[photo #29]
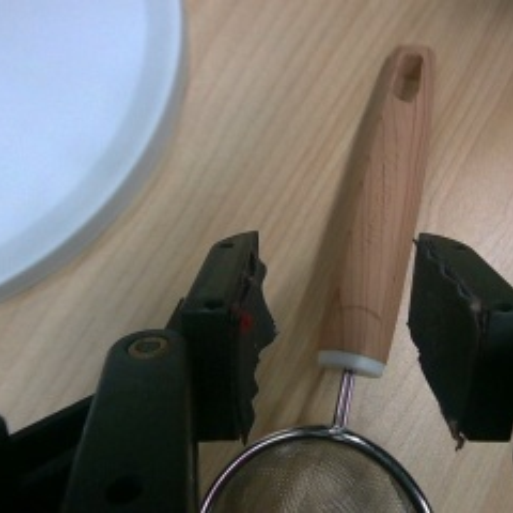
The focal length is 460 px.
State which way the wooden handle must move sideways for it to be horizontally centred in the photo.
left
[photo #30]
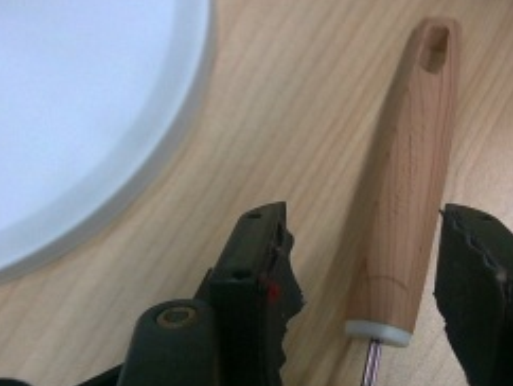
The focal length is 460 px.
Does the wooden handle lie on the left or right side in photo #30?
right
